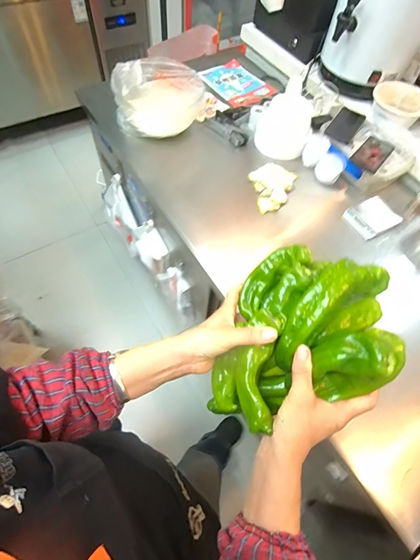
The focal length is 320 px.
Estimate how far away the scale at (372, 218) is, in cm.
86.5
